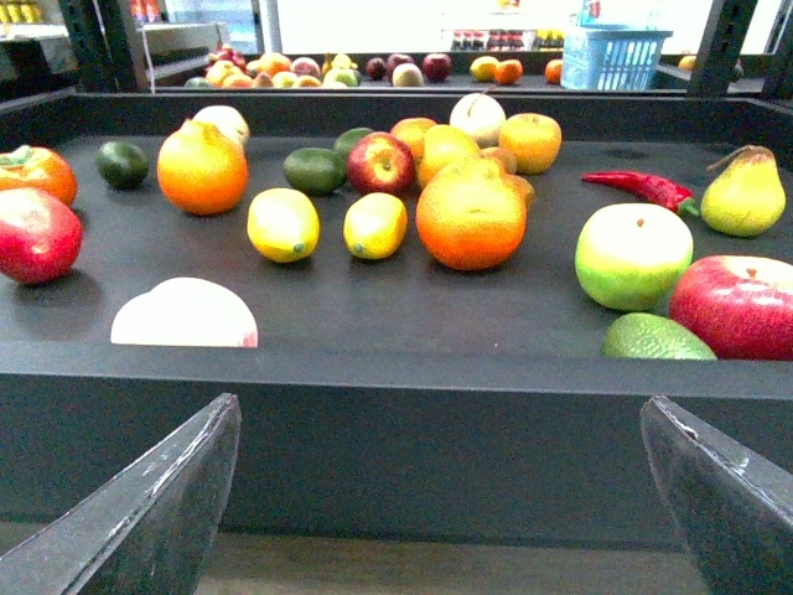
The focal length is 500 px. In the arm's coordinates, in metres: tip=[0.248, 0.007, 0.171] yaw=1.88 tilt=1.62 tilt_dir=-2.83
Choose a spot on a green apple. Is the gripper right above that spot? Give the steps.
Green apple: at (632, 254)
Going straight down, the gripper lands: below the picture
Error right in the picture ≈ 0.152 m
Error up in the picture ≈ 0.241 m
Picture right, in the arm's axes = (cos(yaw), sin(yaw)) = (cos(1.88), sin(1.88)) = (-0.304, 0.953)
Picture up, in the arm's axes = (-sin(yaw), cos(yaw)) = (-0.953, -0.304)
Move = error right * picture right + error up * picture up = 0.152 * (-0.304, 0.953) + 0.241 * (-0.953, -0.304) = (-0.276, 0.072) m
New position = tip + move = (0.248, 0.007) + (-0.276, 0.072) = (-0.028, 0.079) m
Distance to move = sqrt((-0.276)^2 + 0.072^2) = 0.285 m
Lined up (within 0.02 m)? 0.285 >= 0.02, so no
